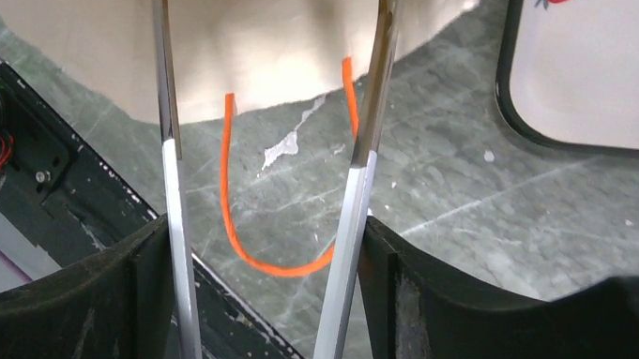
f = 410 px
With the gripper as reference, the strawberry-print tray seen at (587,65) sits to the right.
Projected onto the approach axis, the distance from the fingertips to the strawberry-print tray comes to 13.7 cm.
